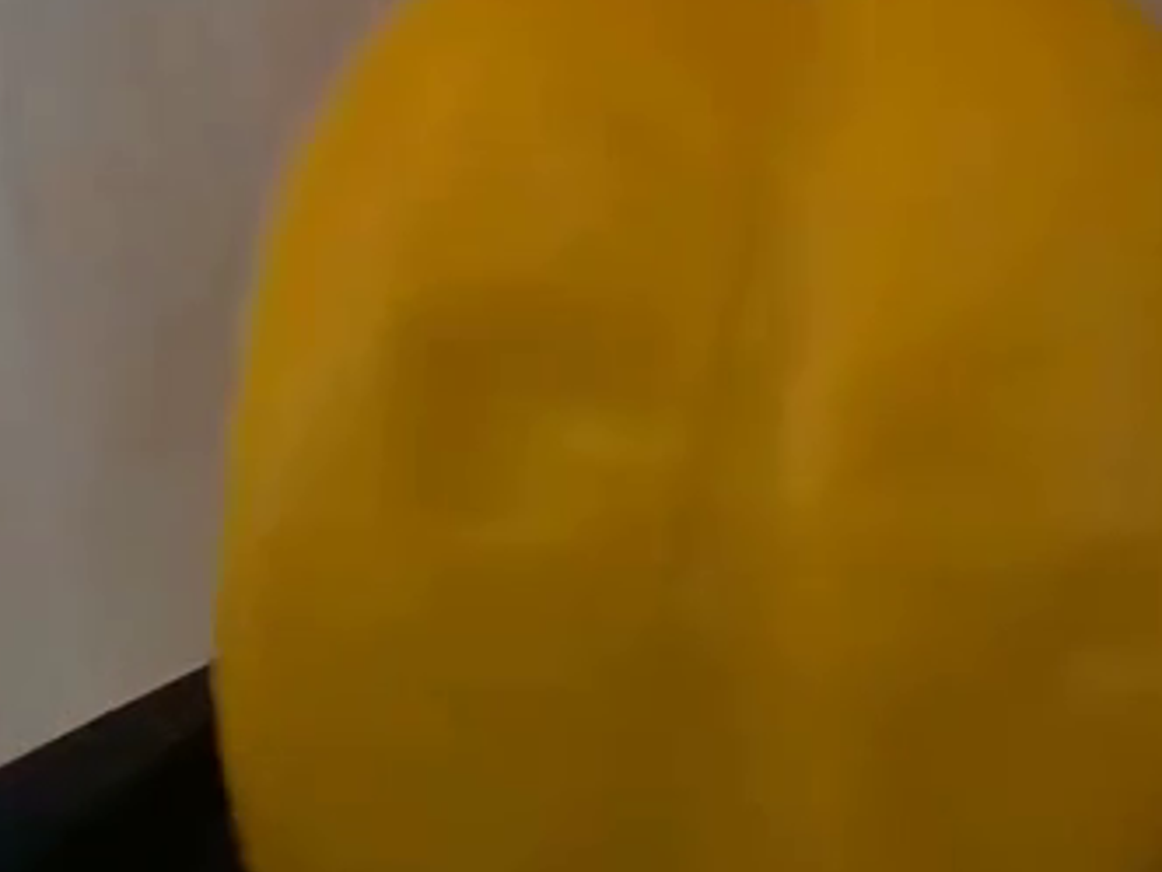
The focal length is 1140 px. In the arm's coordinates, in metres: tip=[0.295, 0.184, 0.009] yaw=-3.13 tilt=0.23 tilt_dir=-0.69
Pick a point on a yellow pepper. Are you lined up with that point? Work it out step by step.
Yellow pepper: at (740, 530)
Going straight down, the gripper lands at: (729, 703)
Gap right in the image ≈ 0.003 m
Gap up in the image ≈ 0.026 m
Image right, in the arm's axes = (cos(yaw), sin(yaw)) = (cos(-3.13), sin(-3.13)) = (-1.000, -0.012)
Image up, in the arm's axes = (-sin(yaw), cos(yaw)) = (0.012, -1.000)
Move = gap right * image right + gap up * image up = 0.003 * (-1.000, -0.012) + 0.026 * (0.012, -1.000) = (-0.003, -0.026) m
Goal = tip + move = (0.295, 0.184) + (-0.003, -0.026) = (0.292, 0.158) m
Distance to move = sqrt((-0.003)^2 + (-0.026)^2) = 0.026 m
Lined up (within 0.02 m)? 0.026 >= 0.02, so no
